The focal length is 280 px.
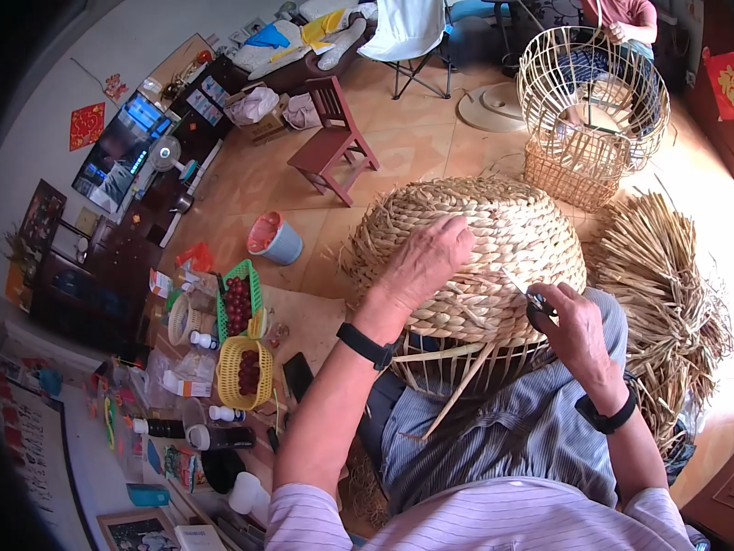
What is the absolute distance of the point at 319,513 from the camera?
0.684 feet

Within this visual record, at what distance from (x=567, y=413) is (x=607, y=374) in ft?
0.48

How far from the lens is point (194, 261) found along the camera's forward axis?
3.764 ft

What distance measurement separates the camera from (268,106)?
1.83 metres

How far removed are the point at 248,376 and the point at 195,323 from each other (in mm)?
372

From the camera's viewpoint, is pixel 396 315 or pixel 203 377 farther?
pixel 203 377

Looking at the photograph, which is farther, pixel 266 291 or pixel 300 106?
pixel 300 106

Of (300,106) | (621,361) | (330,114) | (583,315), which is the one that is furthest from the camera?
(300,106)

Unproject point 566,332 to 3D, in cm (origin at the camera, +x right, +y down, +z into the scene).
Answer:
(25.1, 7.3, 28.6)

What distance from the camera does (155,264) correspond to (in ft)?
8.17

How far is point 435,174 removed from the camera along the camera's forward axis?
121.1cm

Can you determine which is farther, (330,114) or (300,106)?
(300,106)

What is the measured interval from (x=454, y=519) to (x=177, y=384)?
805 mm

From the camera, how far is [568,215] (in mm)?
873

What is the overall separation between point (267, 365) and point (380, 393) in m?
0.31

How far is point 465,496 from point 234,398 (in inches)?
25.58

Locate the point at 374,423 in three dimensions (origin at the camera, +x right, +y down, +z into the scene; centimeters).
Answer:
(0.9, 29.0, 49.7)

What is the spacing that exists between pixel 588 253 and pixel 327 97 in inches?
50.06

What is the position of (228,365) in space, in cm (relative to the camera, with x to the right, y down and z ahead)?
(-41.3, 25.7, 72.5)

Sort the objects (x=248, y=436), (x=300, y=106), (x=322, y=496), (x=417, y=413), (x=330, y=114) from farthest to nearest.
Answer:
(x=300, y=106) → (x=330, y=114) → (x=248, y=436) → (x=417, y=413) → (x=322, y=496)

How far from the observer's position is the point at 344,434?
0.984ft

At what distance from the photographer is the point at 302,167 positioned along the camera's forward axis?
4.055ft

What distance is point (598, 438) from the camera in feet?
0.99
